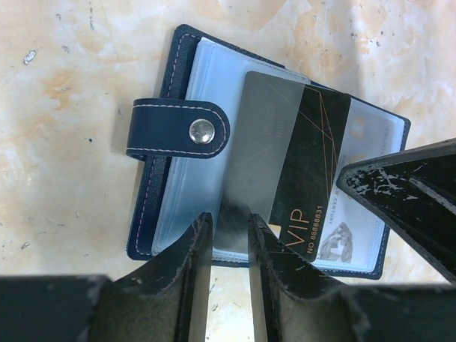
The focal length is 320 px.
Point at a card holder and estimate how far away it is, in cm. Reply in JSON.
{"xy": [162, 145], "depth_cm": 12.1}
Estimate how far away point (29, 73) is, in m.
0.121
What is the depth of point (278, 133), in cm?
15.3
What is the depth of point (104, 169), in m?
0.136
